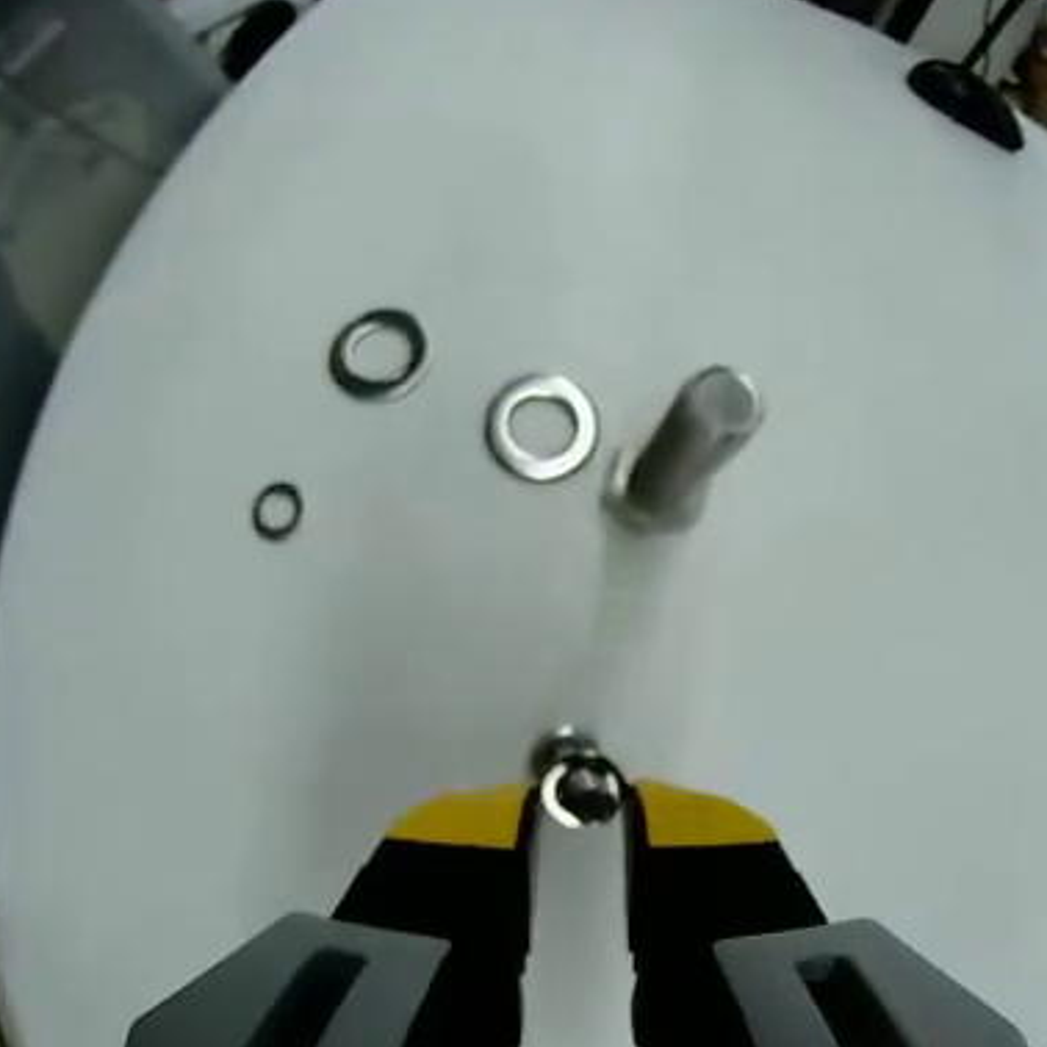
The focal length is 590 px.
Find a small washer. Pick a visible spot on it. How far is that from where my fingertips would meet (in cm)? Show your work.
Where the fingertips would meet: at (577, 799), depth ≈ 12.5 cm
Small washer: at (524, 391), depth ≈ 18.6 cm
Forward = object depth - fingertip depth = 18.6 - 12.5 = 6.1 cm
Right of the fingertips ≈ -1.5 cm
Down from the fingertips ≈ -10.7 cm
Straight-line distance = √(forward² + right² + down²) = √(6.1² + (-1.5)² + (-10.7)²) = 12.4 cm
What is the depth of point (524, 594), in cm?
17.2
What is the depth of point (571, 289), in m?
0.199
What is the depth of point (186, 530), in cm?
16.7
